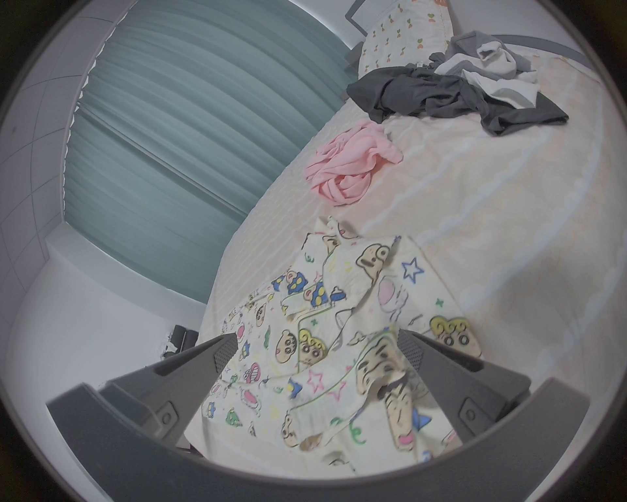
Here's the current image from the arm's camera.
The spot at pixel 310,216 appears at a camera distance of 0.404 m.
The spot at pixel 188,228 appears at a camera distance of 1.466 m.
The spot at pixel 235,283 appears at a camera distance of 0.645 m.
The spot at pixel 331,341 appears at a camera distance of 0.184 m.
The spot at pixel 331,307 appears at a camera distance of 0.193 m.
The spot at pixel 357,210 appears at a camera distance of 0.280 m.
